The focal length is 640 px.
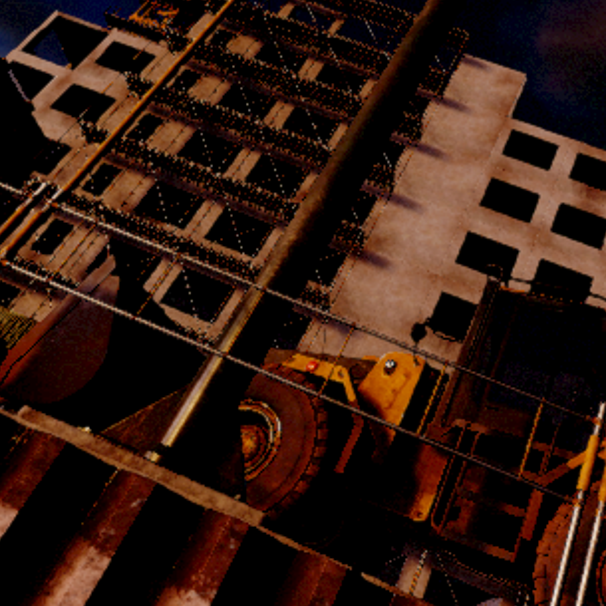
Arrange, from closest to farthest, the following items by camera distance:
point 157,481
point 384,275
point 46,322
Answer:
point 157,481, point 46,322, point 384,275

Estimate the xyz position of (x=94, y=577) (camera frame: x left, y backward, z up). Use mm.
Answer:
(896, -3035, -1216)

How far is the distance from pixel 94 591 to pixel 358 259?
29.3 meters

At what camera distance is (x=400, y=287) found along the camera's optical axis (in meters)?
30.9

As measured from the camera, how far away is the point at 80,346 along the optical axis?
817cm

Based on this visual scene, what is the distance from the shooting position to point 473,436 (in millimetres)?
6695

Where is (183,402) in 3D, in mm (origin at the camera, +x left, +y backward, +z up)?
(715, -4200, -620)

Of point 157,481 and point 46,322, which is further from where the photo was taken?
point 46,322

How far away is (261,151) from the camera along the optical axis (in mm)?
35450

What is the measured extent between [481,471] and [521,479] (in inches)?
134

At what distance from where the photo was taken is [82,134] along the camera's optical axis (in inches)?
1344

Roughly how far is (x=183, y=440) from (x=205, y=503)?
0.69 m

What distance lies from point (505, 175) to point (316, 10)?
17108mm

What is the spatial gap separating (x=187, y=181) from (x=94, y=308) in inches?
1058

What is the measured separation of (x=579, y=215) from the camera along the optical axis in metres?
33.7

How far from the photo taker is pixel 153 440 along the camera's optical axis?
4.21 m

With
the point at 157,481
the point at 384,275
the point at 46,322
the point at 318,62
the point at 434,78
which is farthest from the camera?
the point at 318,62

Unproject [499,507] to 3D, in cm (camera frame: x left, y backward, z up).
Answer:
(-186, -577, -191)

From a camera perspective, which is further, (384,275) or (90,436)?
(384,275)

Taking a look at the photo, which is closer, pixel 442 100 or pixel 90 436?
pixel 90 436

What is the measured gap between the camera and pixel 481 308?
7737mm

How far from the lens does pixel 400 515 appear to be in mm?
6910

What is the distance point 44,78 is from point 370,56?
19.5m
